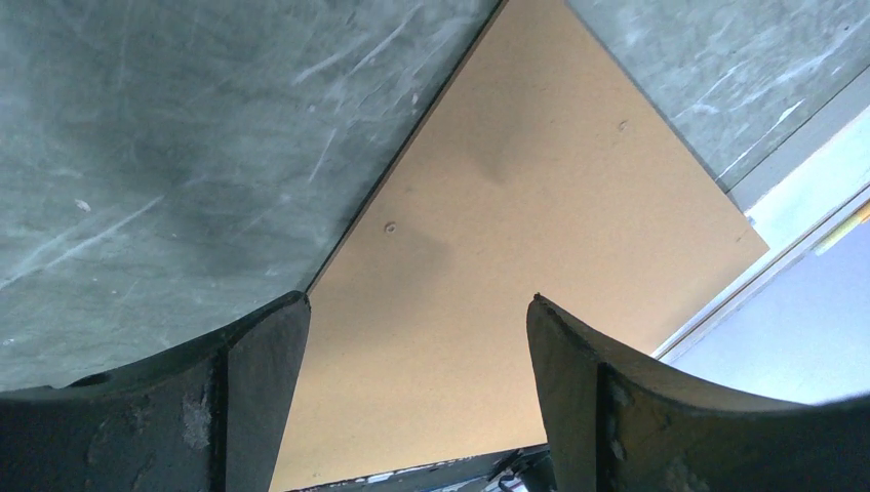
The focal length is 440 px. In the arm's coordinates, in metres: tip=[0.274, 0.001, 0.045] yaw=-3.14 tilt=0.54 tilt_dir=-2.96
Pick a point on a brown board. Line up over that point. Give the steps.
Brown board: at (551, 197)
Where the gripper would land: (371, 235)
Gap right in the image ≈ 0.090 m
Gap up in the image ≈ -0.014 m (measured in the arm's xy plane; from this camera angle, the point appears above the landing spot)
Image right, in the arm's axes = (cos(yaw), sin(yaw)) = (cos(-3.14), sin(-3.14)) = (-1.000, -0.002)
Image up, in the arm's axes = (-sin(yaw), cos(yaw)) = (0.002, -1.000)
Move = gap right · image right + gap up · image up = 0.090 · (-1.000, -0.002) + (-0.014) · (0.002, -1.000) = (-0.090, 0.014) m
Target = tip + move = (0.274, 0.001) + (-0.090, 0.014) = (0.184, 0.015) m
Distance to move = √((-0.090)² + 0.014²) = 0.091 m
Lined up already (within 0.02 m)? 0.091 ≥ 0.02, so no
